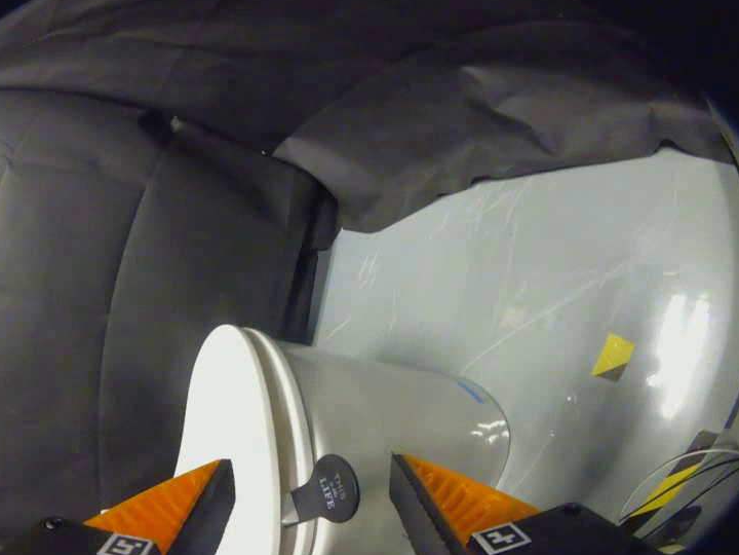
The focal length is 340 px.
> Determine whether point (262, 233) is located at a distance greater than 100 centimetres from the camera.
no
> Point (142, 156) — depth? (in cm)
The camera is 55.9 centimetres from point (142, 156).
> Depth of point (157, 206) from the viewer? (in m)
Roughly 0.599 metres.
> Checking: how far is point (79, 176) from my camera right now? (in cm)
Approximately 47.0 centimetres.
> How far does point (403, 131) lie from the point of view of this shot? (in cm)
Estimated at 60.2 centimetres.
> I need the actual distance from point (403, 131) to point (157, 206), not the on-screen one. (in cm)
About 53.0 centimetres apart.
